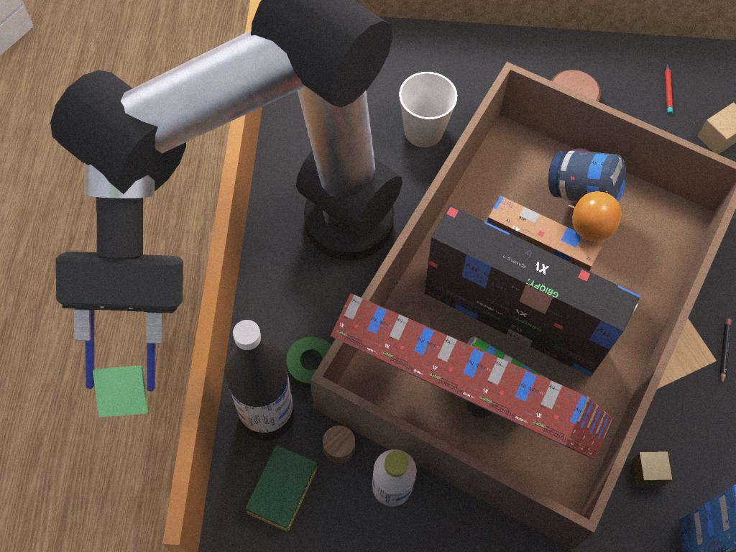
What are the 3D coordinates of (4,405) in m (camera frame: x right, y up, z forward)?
(-0.861, -0.307, 2.201)

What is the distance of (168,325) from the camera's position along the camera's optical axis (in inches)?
90.52

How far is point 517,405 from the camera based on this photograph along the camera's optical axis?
3.276ft

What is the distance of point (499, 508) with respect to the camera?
125.2 centimetres

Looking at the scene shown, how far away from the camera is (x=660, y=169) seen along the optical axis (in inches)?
57.10

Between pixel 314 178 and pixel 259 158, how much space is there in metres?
0.21

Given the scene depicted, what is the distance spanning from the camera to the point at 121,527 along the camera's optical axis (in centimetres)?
208.2

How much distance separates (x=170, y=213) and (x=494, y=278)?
4.617 feet

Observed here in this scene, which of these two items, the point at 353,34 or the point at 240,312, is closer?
the point at 353,34

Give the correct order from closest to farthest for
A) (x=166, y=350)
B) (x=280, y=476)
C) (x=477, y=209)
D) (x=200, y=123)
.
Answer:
(x=200, y=123), (x=280, y=476), (x=477, y=209), (x=166, y=350)

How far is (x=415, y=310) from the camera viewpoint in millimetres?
1383

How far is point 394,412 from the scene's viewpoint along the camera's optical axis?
51.65 inches

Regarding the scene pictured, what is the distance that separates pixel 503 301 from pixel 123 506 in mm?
1214

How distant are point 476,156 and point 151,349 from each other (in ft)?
2.11

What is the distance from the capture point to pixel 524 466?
1.28 metres

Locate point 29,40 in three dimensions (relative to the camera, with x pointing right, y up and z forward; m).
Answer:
(-0.977, 0.680, 2.684)
